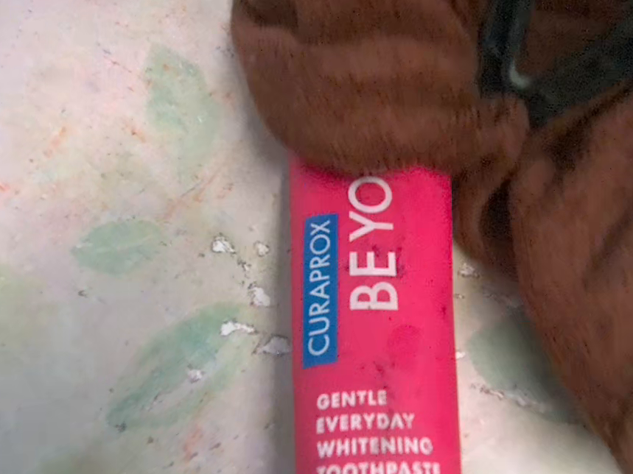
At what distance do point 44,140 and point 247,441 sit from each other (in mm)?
87

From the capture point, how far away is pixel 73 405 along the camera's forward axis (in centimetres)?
11.3

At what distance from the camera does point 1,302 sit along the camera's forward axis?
0.122 metres

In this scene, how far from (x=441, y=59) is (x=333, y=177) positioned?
3.1cm

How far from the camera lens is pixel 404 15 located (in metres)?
0.100

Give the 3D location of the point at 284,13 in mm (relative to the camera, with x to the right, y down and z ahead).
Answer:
(-6, -44, 111)

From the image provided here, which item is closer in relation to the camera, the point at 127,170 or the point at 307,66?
the point at 307,66

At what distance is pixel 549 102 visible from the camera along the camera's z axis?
9.9 cm

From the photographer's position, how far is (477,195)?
106mm

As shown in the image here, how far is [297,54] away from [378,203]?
0.113ft

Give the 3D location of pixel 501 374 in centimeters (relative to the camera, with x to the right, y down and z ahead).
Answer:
(4.3, 3.0, 10.8)

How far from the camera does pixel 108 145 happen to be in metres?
0.135

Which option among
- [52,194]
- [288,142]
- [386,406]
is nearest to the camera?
[386,406]

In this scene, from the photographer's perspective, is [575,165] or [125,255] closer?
[575,165]

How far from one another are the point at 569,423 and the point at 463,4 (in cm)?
8.9

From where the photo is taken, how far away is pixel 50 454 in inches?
4.33

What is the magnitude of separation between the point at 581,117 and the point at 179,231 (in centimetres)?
9.6

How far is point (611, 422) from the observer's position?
90mm

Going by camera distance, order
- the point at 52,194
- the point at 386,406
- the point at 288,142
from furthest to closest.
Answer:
the point at 52,194
the point at 288,142
the point at 386,406

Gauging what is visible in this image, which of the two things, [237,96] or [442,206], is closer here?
[442,206]

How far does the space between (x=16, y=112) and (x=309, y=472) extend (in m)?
0.113

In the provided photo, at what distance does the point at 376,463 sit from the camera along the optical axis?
8.1 centimetres

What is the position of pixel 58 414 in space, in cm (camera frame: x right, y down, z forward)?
(-5.4, 3.6, 11.3)
